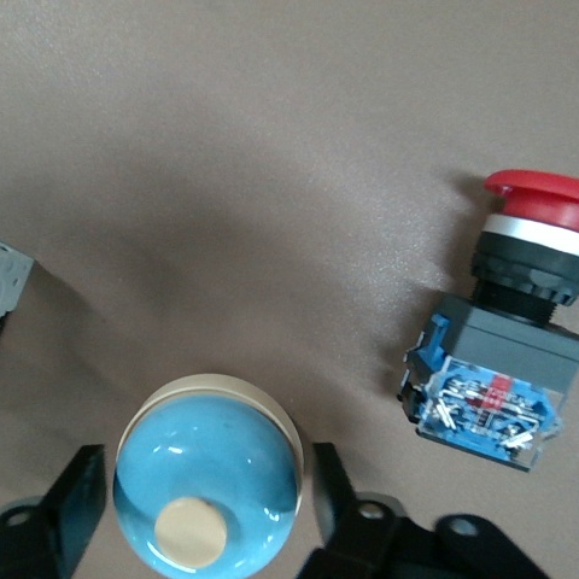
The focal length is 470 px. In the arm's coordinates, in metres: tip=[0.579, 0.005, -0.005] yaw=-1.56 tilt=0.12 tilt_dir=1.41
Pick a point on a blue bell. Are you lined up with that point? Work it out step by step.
Blue bell: at (206, 489)
Spot straight below the gripper: (207, 461)
Gap right in the image: about 0.006 m
Gap up in the image: about 0.009 m, after correcting for the viewing angle (in raw pixels, the point is below the landing spot)
Image right, in the arm's axes = (cos(yaw), sin(yaw)) = (cos(-1.56), sin(-1.56)) = (0.011, -1.000)
Image up, in the arm's axes = (-sin(yaw), cos(yaw)) = (1.000, 0.011)
Move = gap right * image right + gap up * image up = 0.006 * (0.011, -1.000) + 0.009 * (1.000, 0.011) = (0.009, -0.006) m
New position = tip + move = (0.579, 0.005) + (0.009, -0.006) = (0.588, -0.001) m
Length of the move = sqrt(0.009^2 + (-0.006)^2) = 0.011 m
Lined up (within 0.02 m)? 0.011 < 0.02, so yes
